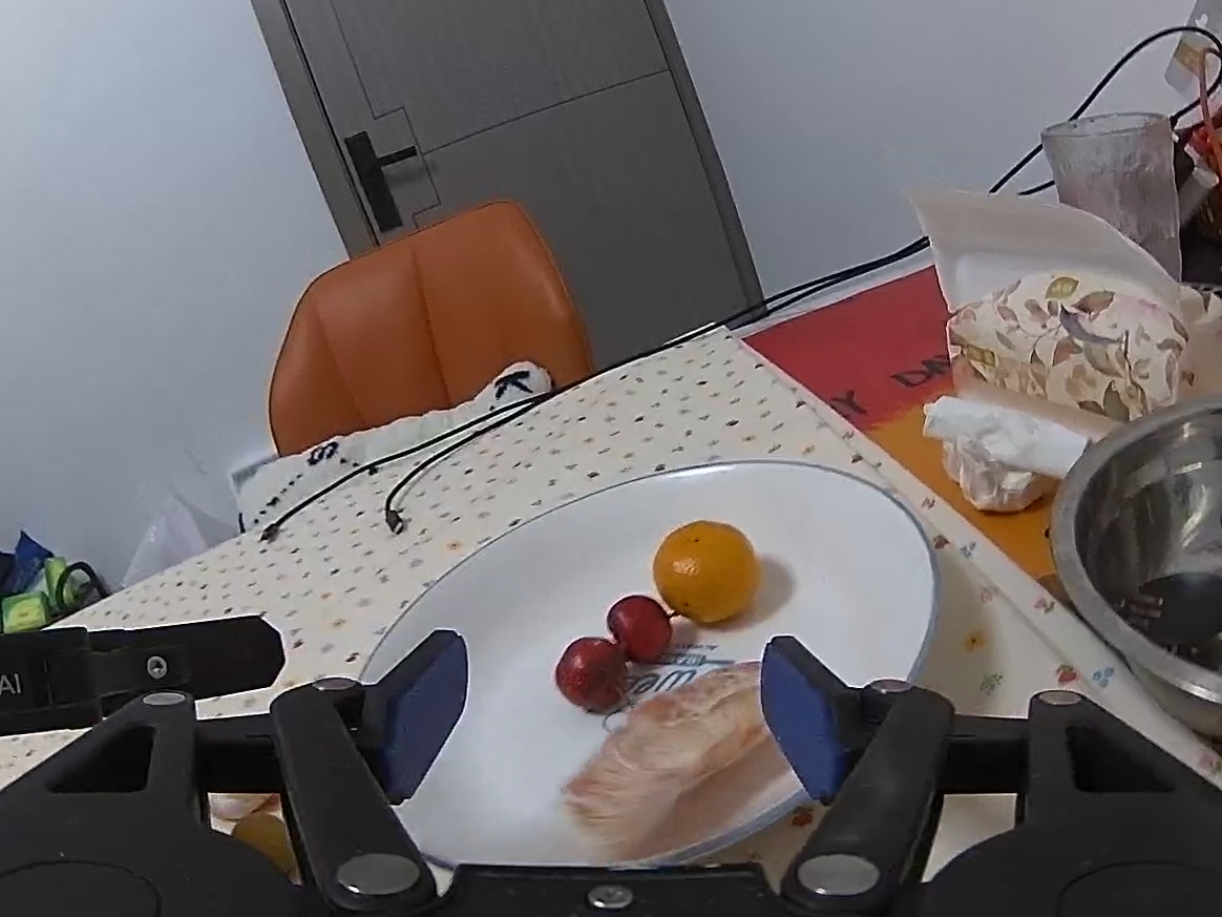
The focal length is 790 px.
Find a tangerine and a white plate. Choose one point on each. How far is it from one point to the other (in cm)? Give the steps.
Tangerine: at (704, 572), depth ≈ 27.9 cm
White plate: at (851, 532), depth ≈ 27.2 cm
Offset across the image ≈ 5.5 cm
Depth offset = 27.9 − 27.2 = 0.7 cm
Total distance = √(offset across the image² + depth offset²) = √(5.5² + 0.7²) = 5.5 cm
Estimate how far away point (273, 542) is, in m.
0.570
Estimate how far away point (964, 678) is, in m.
0.222
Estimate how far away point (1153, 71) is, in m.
0.538
